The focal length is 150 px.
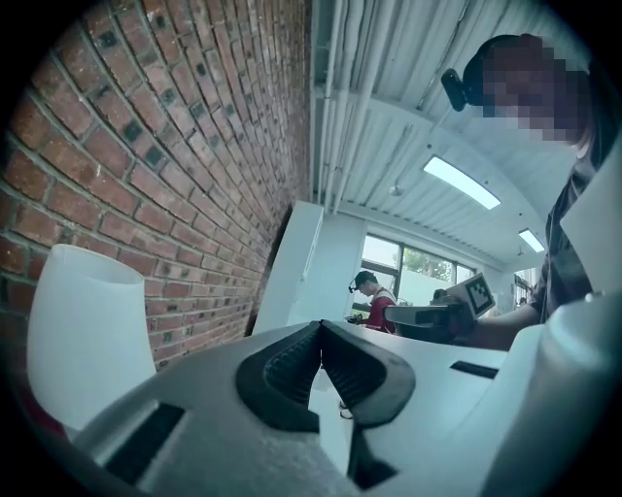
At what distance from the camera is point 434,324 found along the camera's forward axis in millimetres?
167

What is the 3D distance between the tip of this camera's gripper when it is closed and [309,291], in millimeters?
2353

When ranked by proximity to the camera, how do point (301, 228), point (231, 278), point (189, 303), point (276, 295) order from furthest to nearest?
point (301, 228) > point (276, 295) > point (231, 278) > point (189, 303)

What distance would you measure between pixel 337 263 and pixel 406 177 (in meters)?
1.751

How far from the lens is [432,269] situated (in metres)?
2.831

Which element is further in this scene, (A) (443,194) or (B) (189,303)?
(A) (443,194)

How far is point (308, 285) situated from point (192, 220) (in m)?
2.147

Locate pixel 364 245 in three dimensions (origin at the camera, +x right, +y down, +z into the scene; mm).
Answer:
(1037, -86, 2907)

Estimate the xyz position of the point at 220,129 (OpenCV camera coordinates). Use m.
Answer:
(-0.305, -0.390, 0.350)

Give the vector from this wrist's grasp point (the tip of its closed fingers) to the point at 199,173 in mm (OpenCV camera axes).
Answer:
(-357, -286, 243)

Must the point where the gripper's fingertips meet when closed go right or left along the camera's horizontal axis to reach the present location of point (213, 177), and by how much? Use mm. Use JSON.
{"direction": "left", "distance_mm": 351}

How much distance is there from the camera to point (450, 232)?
2.494m

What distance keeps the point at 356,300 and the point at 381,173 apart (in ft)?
7.224

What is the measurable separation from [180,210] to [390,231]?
10.265 ft

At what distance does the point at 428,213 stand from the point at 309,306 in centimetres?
270.7

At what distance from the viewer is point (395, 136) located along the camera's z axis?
1.308m

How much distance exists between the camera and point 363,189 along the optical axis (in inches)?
92.39

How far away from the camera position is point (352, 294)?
7.905 feet

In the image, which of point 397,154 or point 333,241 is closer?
point 397,154

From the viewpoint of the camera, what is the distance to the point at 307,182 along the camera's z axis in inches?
73.50

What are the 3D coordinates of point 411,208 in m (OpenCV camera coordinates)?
(1.774, -0.752, 2.345)

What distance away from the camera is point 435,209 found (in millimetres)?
2110

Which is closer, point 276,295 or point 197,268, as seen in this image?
point 197,268

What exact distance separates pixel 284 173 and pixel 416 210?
8.181ft

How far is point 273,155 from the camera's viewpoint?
76.2 centimetres

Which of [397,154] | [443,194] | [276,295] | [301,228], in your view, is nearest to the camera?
[276,295]

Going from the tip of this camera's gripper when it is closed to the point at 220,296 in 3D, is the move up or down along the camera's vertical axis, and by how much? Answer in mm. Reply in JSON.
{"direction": "down", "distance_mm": 180}
